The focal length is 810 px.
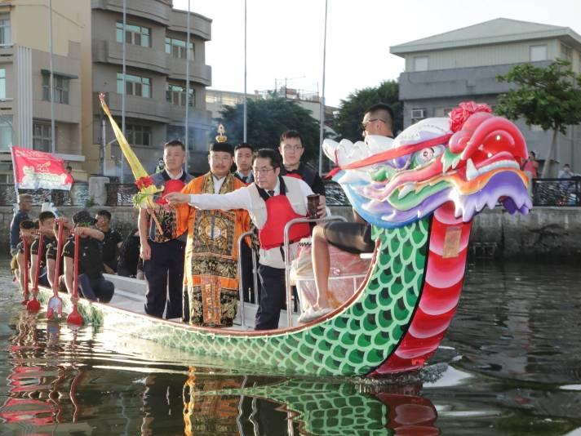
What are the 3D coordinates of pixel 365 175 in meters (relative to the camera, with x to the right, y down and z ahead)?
(0.52, -0.29, 5.60)

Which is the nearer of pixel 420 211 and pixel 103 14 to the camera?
pixel 420 211

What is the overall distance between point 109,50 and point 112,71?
51.3 inches

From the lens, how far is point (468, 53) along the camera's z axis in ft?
112

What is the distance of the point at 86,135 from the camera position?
3855 centimetres

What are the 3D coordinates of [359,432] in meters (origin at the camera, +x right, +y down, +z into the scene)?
(0.43, 1.32, 5.00)

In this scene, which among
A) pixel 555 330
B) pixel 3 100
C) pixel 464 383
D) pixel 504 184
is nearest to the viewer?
pixel 504 184

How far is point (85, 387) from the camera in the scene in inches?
249

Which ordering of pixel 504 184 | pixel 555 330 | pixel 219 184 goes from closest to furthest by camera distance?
pixel 504 184
pixel 219 184
pixel 555 330

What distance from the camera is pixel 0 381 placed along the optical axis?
6569 millimetres

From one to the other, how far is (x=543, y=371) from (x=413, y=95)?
2811 cm

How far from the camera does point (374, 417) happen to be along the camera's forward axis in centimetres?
525

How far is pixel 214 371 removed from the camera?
22.0ft

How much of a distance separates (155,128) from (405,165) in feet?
122

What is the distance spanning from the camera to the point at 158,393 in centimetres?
609

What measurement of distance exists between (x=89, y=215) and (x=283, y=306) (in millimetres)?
3264

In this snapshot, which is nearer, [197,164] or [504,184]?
[504,184]

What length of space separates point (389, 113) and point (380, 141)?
500mm

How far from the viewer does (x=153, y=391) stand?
6.14m

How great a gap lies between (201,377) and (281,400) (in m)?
1.06

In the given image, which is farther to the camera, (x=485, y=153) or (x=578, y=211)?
(x=578, y=211)

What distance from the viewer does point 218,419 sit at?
17.4 feet

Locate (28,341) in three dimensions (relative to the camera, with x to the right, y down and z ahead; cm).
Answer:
(-278, 131, 865)
